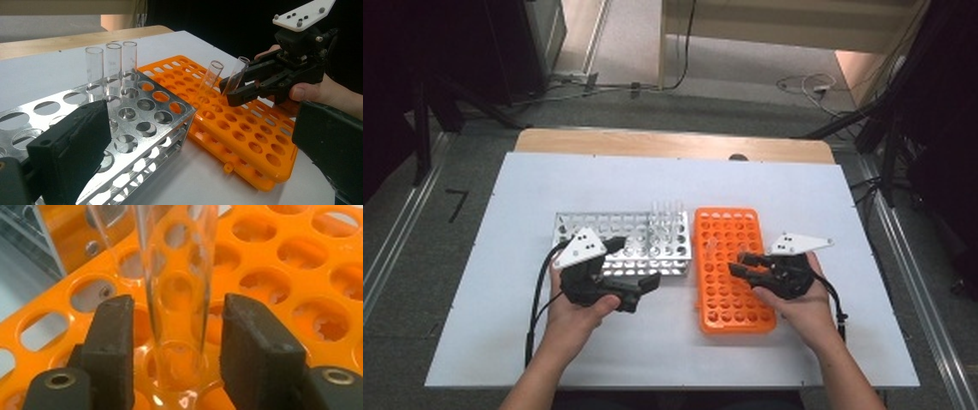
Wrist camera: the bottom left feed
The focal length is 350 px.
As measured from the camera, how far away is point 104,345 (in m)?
0.074

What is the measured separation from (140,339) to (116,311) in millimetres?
25

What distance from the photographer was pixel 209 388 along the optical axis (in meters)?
0.103

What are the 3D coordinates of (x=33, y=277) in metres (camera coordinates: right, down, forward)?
(-0.092, -0.019, 0.212)

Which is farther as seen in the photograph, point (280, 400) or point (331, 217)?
point (331, 217)

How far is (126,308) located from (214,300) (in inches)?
1.57

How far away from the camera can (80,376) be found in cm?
6.8

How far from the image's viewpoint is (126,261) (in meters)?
0.143

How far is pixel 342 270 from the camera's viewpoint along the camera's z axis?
0.135m

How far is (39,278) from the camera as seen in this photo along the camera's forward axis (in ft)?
0.691

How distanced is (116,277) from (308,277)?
7.1cm

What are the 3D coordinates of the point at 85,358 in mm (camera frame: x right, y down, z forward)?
(-20, 11, 71)

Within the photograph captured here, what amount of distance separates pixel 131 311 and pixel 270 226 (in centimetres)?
8.6

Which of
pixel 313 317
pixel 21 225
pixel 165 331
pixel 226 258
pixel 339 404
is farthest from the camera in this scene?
pixel 21 225

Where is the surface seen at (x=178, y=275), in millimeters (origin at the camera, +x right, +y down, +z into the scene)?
(-1, -7, 75)

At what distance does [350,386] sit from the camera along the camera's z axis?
0.234 feet

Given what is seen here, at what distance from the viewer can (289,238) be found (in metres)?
0.145

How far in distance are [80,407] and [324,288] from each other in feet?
0.322

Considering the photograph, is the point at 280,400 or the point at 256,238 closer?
the point at 280,400

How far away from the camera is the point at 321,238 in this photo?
0.142 m

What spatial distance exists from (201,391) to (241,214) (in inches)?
3.36

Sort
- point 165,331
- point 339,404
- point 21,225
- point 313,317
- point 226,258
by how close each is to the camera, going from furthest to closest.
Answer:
point 21,225 → point 226,258 → point 313,317 → point 165,331 → point 339,404

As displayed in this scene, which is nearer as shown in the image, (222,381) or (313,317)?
(222,381)
